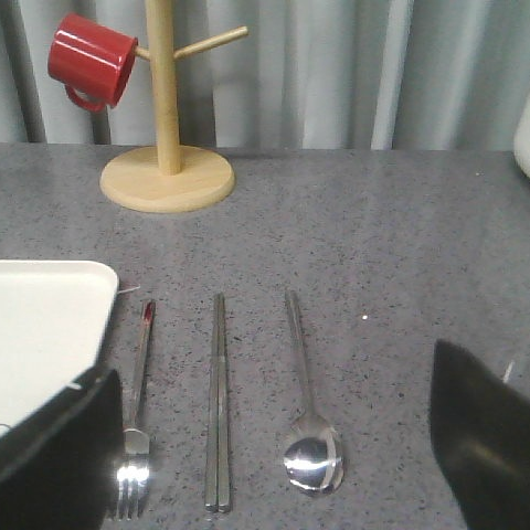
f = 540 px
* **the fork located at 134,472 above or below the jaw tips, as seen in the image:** below
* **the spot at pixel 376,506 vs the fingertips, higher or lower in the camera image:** lower
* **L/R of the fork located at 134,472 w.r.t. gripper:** left
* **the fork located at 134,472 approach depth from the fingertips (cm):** 15
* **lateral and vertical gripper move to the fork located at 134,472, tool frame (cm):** left: 8 / down: 16
